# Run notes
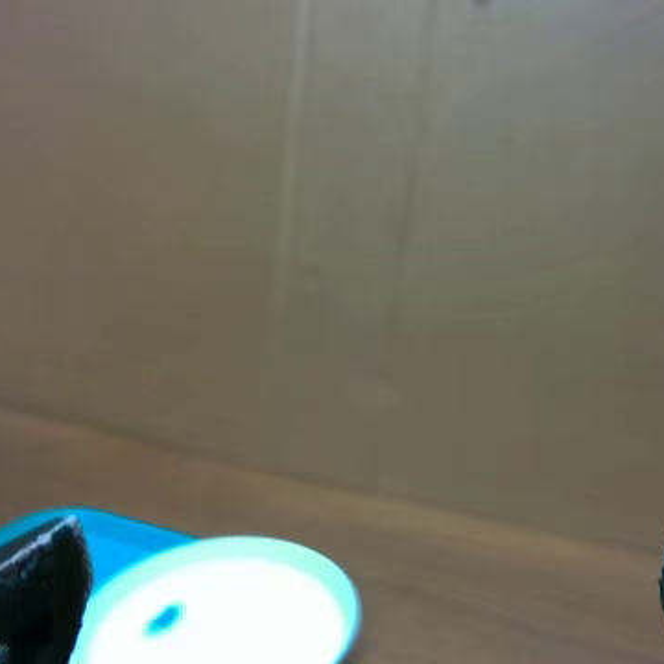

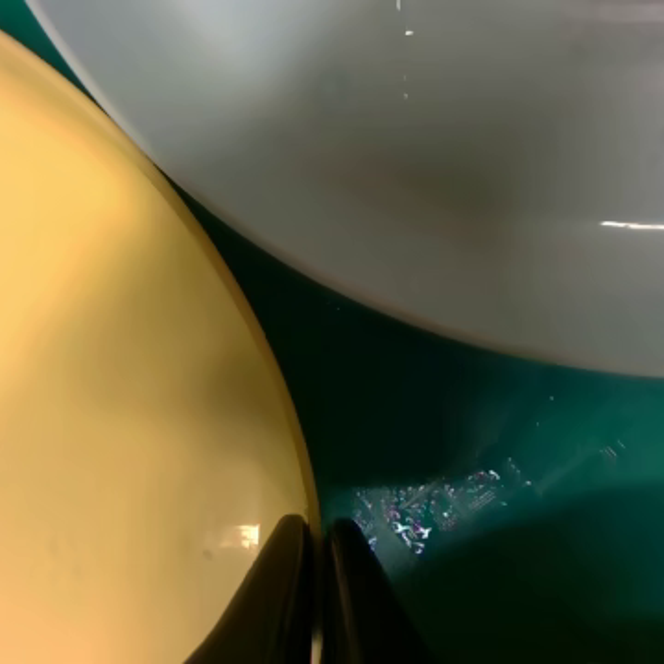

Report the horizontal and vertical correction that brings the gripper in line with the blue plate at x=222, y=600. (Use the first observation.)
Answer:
115 mm to the left; 300 mm down
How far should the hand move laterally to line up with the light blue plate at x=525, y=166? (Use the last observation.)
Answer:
30 mm to the right
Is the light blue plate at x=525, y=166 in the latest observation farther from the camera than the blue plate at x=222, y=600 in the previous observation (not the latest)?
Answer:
No
